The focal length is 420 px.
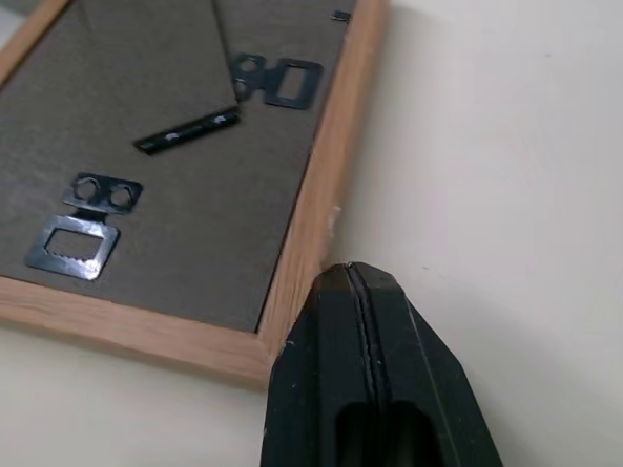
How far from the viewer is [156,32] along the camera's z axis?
137 mm

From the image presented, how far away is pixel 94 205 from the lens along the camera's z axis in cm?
10.8

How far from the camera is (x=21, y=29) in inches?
5.60

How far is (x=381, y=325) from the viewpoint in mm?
67

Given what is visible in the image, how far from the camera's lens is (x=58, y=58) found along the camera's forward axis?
136mm

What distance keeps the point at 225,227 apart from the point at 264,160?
23 mm

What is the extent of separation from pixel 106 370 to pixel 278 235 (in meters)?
0.06

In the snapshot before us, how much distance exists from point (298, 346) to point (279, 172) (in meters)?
0.06

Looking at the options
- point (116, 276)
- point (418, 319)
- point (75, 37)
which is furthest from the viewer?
point (75, 37)

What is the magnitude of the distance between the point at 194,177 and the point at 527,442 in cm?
10.6

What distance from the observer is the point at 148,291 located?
96mm

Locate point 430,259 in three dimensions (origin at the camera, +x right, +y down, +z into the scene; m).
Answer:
(0.035, 0.008, 0.121)

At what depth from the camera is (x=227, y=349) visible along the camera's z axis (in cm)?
8.9

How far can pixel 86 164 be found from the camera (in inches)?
4.52

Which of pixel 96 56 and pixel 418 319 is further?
pixel 96 56

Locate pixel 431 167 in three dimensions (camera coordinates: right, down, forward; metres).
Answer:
(0.040, -0.022, 0.138)

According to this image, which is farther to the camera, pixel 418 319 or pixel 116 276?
pixel 116 276

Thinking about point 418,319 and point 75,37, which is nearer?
point 418,319

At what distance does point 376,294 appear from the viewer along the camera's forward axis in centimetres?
7.4

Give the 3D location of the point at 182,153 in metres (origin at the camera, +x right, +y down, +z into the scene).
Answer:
(-0.036, -0.022, 0.116)

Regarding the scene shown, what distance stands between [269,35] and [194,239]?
0.258 ft

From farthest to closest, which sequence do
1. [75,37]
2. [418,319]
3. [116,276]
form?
[75,37]
[116,276]
[418,319]

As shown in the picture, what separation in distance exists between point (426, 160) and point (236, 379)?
0.305ft
